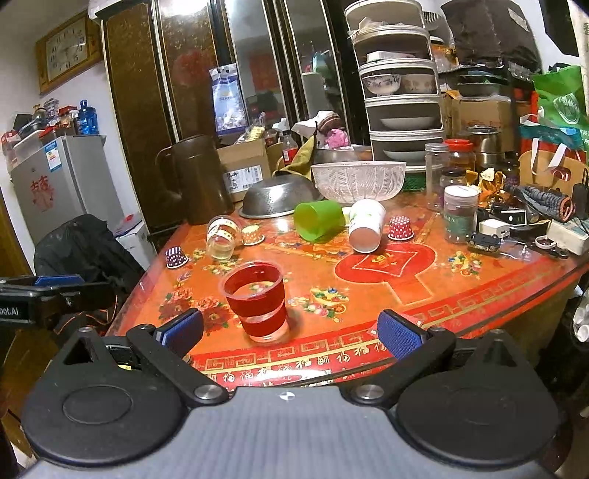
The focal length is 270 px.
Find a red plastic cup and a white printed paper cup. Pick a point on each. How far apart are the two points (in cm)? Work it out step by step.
Red plastic cup: pixel (260, 311), depth ≈ 28.2 cm
White printed paper cup: pixel (367, 213), depth ≈ 44.0 cm
Offset across the image ≈ 20.0 cm
Depth offset = 44.0 - 28.2 = 15.8 cm
Straight-line distance = √(offset across the image² + depth offset²) = √(20.0² + 15.8²) = 25.5 cm
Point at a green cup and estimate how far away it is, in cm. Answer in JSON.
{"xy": [317, 220], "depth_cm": 49.4}
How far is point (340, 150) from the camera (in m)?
0.861
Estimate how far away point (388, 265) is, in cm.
40.2
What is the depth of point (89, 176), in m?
1.312
